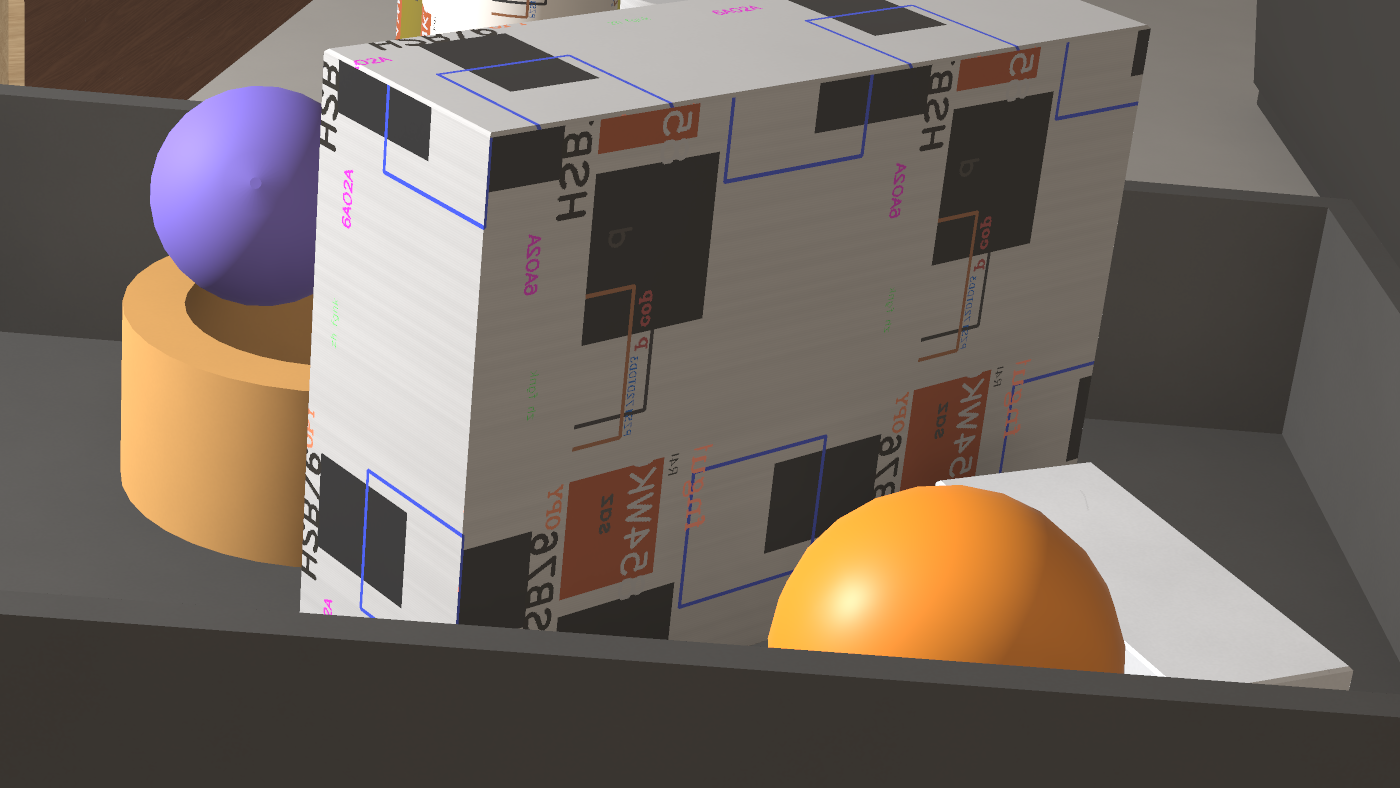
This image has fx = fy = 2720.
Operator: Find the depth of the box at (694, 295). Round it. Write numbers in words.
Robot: Sixty centimetres.
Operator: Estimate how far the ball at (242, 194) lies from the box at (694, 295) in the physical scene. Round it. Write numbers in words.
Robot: Fourteen centimetres.
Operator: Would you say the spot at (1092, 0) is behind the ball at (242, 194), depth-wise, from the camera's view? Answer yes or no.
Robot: Yes.
